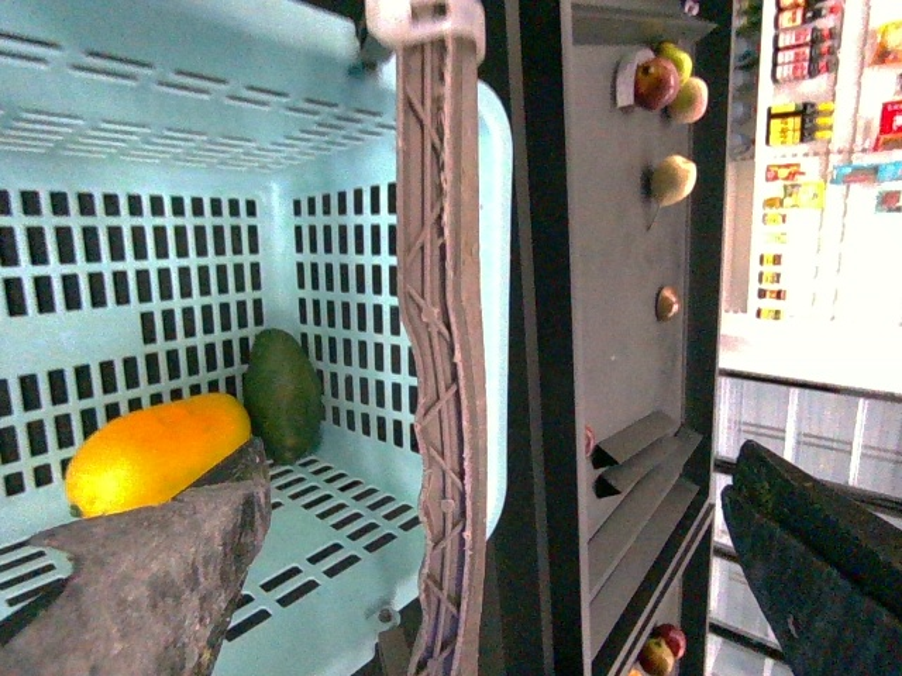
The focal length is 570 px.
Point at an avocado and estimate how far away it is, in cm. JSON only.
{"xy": [283, 390], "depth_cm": 39.8}
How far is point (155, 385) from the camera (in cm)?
37.5
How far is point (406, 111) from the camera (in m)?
0.122
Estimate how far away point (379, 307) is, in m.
0.394
